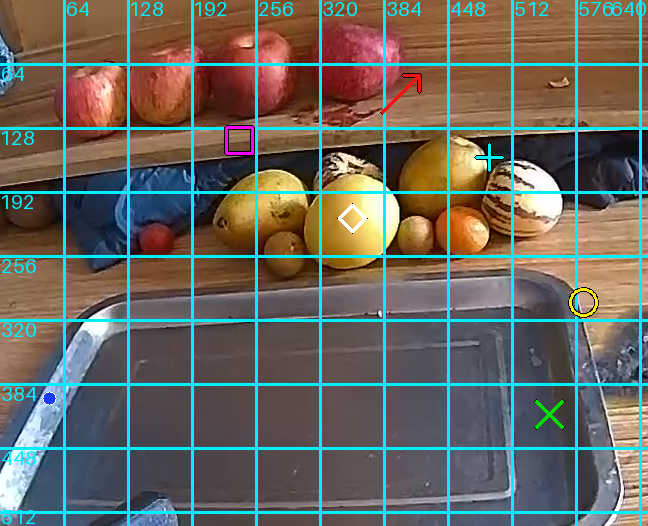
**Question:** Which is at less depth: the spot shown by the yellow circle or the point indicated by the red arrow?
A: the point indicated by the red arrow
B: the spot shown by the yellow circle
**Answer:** B

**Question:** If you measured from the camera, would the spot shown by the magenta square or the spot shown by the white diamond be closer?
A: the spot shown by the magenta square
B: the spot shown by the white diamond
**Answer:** B

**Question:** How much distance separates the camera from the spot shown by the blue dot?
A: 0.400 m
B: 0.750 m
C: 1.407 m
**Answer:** A

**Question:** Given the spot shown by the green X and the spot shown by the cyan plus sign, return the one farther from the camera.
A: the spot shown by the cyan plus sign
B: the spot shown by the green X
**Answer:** A

